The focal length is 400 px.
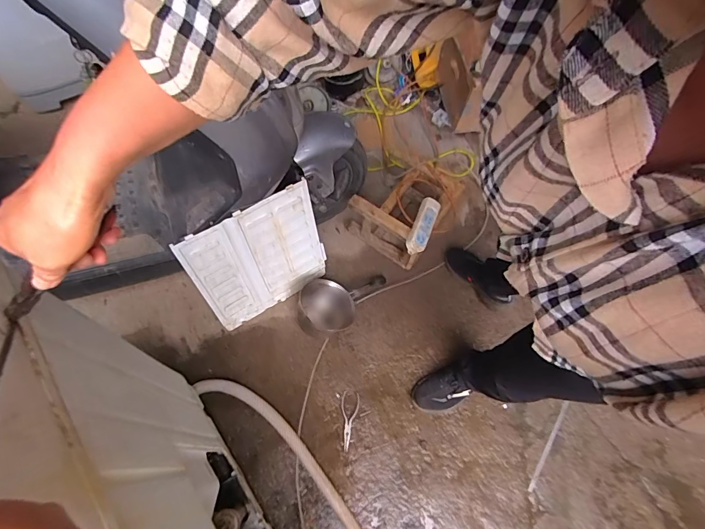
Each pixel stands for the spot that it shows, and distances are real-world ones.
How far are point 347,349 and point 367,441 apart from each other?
0.846 ft

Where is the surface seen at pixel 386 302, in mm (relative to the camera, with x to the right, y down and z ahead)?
(107, 119, 1271)

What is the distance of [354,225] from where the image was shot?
132.3 centimetres

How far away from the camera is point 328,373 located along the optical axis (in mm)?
1169

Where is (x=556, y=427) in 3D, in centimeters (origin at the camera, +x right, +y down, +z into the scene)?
(58.0, 46.5, 114.4)

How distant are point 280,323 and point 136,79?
1.009 m

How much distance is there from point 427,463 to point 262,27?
1110mm

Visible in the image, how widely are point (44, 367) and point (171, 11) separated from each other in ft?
1.064

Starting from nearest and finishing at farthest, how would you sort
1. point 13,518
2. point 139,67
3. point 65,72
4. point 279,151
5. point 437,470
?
point 13,518 → point 139,67 → point 279,151 → point 437,470 → point 65,72

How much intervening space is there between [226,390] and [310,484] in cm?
33.9

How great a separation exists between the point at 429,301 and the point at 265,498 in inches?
28.45

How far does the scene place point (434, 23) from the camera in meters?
0.299

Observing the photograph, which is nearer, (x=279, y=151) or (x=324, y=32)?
(x=324, y=32)

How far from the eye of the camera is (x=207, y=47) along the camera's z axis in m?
0.255

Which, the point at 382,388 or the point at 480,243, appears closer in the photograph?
the point at 382,388

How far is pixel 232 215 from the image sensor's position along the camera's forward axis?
3.013ft

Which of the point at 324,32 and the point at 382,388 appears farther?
the point at 382,388

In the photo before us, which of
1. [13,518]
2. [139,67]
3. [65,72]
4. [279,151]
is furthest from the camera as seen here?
[65,72]

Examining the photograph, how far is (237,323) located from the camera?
119.4cm

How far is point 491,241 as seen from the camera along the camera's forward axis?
4.506 ft

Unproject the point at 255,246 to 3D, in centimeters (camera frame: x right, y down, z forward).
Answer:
(-24.9, -4.6, 103.0)

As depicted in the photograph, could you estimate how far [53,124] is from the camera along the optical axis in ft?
4.766

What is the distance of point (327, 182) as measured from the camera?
3.706 ft
